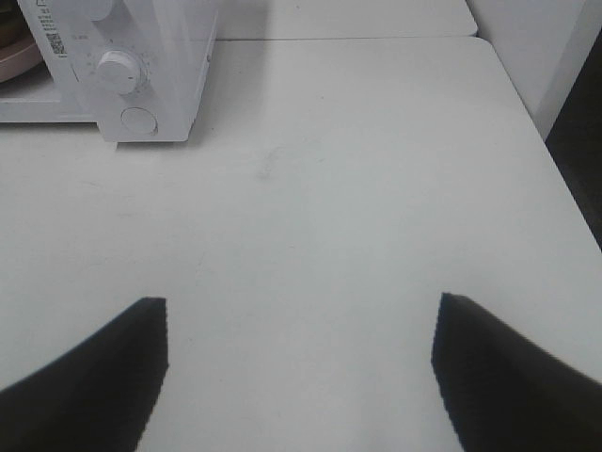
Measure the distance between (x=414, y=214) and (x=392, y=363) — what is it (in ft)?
0.52

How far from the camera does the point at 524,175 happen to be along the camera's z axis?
500 millimetres

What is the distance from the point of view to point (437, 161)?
1.694 feet

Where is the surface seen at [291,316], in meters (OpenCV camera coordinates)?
(-0.008, 0.091, 0.394)

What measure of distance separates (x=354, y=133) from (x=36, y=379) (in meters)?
0.50

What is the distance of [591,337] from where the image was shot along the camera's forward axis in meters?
0.38

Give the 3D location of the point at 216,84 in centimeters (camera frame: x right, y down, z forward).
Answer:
(-11.0, -16.3, 62.0)

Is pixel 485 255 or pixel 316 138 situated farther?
pixel 316 138

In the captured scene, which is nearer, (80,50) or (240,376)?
(240,376)

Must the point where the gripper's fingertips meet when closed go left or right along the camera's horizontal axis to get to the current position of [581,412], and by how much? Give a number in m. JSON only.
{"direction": "right", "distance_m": 0.041}

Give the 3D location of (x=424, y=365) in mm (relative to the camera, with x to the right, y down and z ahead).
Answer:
(96, 122, 366)

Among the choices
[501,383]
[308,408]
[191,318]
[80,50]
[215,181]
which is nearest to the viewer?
[501,383]

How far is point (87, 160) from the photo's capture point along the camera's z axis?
52.7cm

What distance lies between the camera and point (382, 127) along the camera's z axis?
556mm

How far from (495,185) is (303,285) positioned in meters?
0.23

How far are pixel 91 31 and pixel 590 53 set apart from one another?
0.51 metres

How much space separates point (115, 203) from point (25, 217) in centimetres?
8.6

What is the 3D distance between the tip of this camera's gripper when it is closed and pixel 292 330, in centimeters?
27.5

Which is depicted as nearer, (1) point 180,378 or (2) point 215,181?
(1) point 180,378

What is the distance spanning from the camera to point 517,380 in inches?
3.23

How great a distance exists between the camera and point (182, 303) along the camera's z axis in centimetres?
40.6

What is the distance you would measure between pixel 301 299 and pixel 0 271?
0.900 ft

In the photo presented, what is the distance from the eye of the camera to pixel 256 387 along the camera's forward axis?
357 mm

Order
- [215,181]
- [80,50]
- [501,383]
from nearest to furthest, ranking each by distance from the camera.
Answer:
[501,383]
[80,50]
[215,181]

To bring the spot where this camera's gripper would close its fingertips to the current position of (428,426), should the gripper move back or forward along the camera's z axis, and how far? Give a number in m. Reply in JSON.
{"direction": "forward", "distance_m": 0.216}

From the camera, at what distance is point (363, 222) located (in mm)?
461

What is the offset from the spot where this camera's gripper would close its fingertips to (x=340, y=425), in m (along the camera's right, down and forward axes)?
(0.028, 0.124, 0.218)
